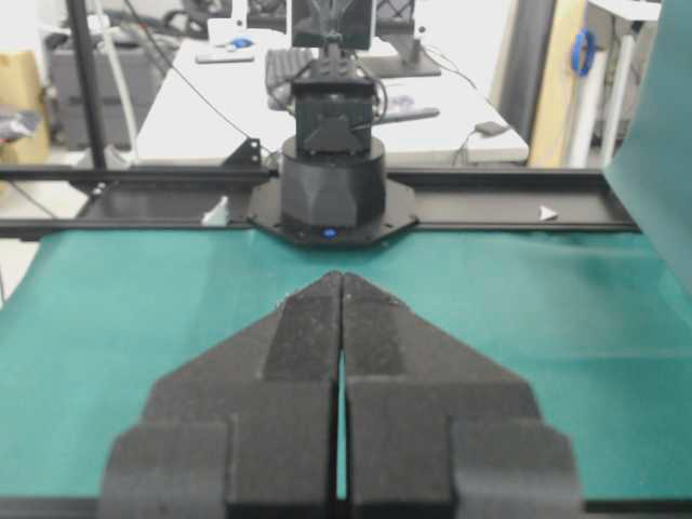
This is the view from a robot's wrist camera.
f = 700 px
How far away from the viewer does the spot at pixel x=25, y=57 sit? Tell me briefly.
About 298.5 centimeters.
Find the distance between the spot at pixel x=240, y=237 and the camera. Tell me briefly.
About 79.8 centimeters from the camera.
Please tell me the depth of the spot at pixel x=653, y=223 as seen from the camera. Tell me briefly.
It's roughly 68.4 centimeters from the lens.
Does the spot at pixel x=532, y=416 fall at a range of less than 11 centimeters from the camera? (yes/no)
yes
